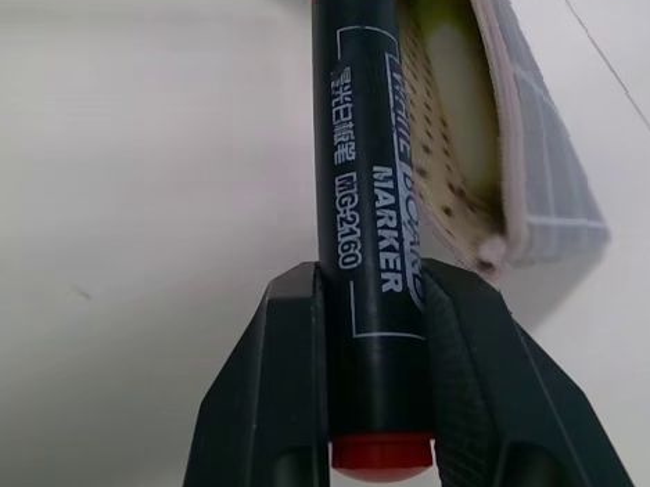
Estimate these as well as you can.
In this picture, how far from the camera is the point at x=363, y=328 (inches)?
3.3 in

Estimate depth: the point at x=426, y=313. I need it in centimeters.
8.7 cm

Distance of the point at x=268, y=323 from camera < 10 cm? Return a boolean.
True

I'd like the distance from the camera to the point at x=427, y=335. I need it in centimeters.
8.5 cm

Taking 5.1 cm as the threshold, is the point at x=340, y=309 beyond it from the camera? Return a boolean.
True

